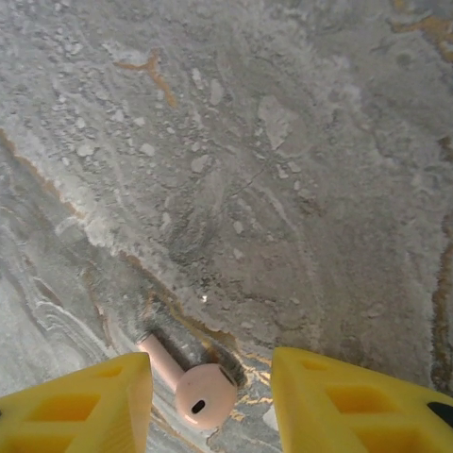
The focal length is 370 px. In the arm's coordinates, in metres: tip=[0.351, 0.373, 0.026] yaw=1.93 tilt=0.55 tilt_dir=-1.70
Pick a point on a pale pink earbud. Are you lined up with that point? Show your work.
Pale pink earbud: at (205, 391)
Going straight down, the gripper lands at: (225, 351)
Gap right in the image: about -0.004 m
Gap up in the image: about -0.009 m
Image right, in the arm's axes = (cos(yaw), sin(yaw)) = (cos(1.93), sin(1.93)) = (-0.352, 0.936)
Image up, in the arm's axes = (-sin(yaw), cos(yaw)) = (-0.936, -0.352)
Move = gap right * image right + gap up * image up = -0.004 * (-0.352, 0.936) + (-0.009) * (-0.936, -0.352) = (0.010, -0.001) m
New position = tip + move = (0.351, 0.373) + (0.010, -0.001) = (0.361, 0.372) m
Distance to move = sqrt(0.010^2 + (-0.001)^2) = 0.010 m
Lined up (within 0.02 m)? 0.010 < 0.02, so yes
